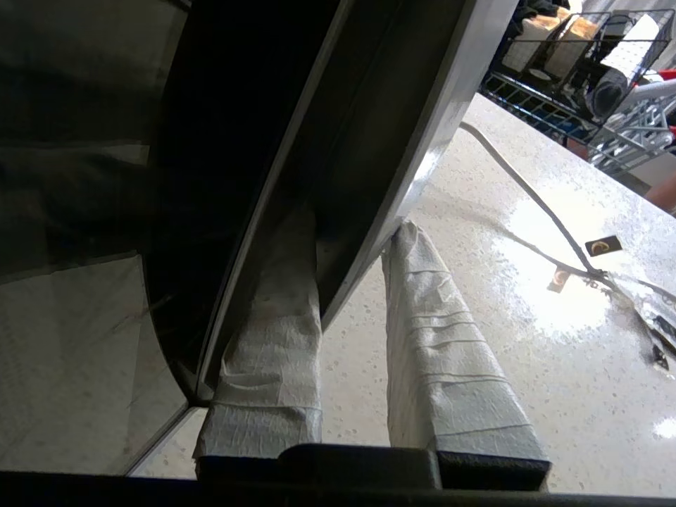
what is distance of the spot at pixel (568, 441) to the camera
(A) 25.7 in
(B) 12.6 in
B
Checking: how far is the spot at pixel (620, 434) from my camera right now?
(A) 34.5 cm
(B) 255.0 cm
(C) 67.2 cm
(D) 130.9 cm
A
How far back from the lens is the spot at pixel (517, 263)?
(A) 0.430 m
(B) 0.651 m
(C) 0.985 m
A
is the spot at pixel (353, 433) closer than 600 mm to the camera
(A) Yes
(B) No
A
